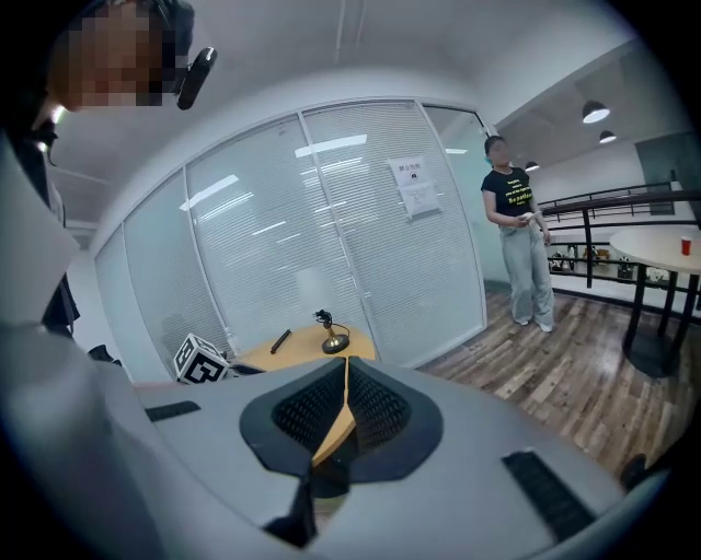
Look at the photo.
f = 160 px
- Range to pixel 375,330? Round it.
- 126 centimeters
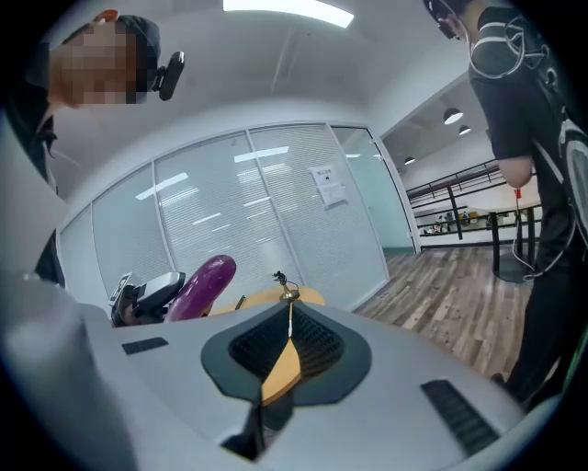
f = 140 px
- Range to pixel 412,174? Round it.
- 294 centimeters
